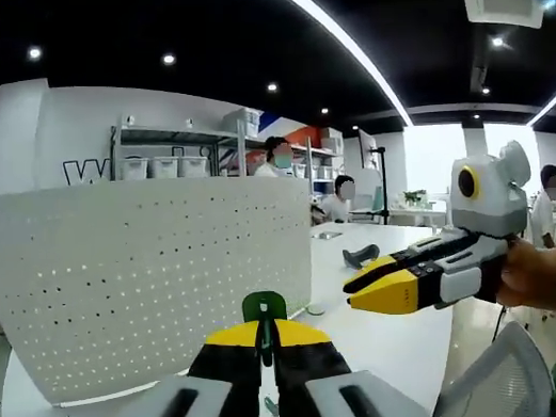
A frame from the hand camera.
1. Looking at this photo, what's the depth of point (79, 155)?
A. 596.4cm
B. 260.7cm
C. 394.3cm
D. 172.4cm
D. 172.4cm
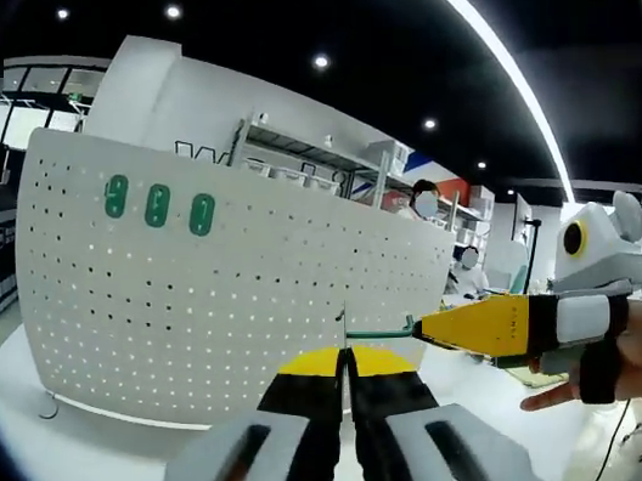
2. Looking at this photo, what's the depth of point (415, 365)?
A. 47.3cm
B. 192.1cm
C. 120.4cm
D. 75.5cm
A. 47.3cm
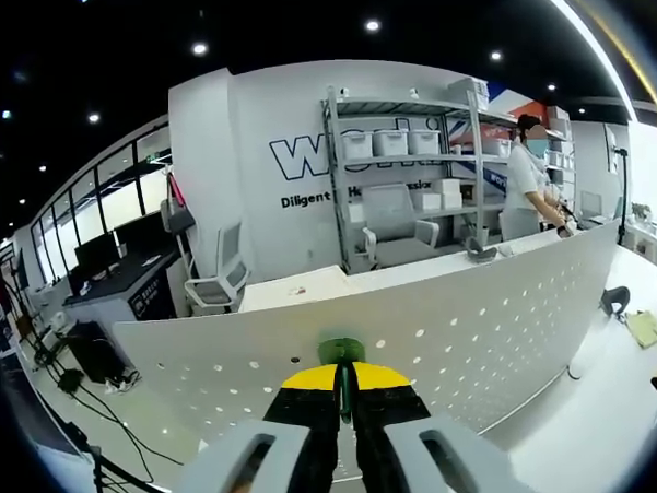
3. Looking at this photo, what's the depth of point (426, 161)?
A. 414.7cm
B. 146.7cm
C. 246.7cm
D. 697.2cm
C. 246.7cm
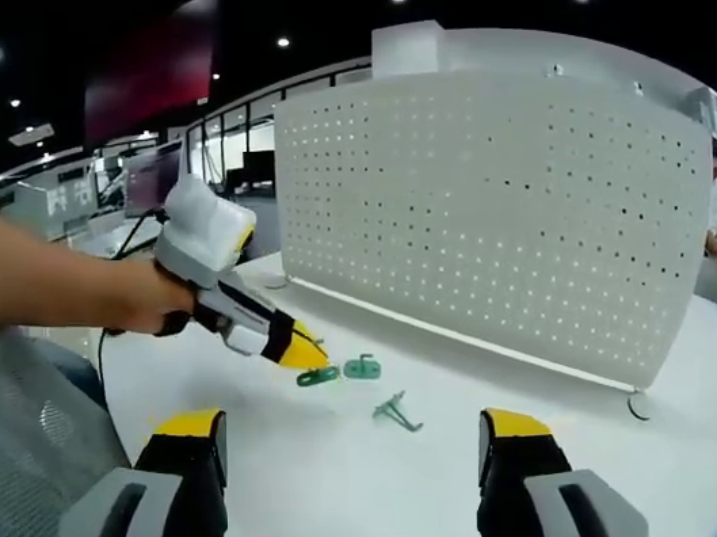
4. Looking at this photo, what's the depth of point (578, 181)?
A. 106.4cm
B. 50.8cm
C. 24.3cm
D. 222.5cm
C. 24.3cm
